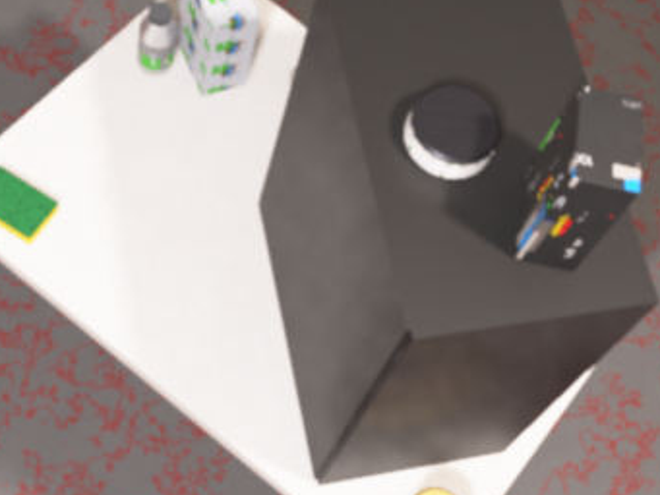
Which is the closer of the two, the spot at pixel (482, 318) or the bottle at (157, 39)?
spot at pixel (482, 318)

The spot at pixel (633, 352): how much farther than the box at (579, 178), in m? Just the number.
1.51

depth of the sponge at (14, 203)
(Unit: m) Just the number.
1.68

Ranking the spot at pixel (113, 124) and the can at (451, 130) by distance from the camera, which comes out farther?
spot at pixel (113, 124)

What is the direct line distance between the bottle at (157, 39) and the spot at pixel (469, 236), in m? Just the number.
0.67

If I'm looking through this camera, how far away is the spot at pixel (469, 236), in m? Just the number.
1.21

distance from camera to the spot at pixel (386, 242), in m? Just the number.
1.20

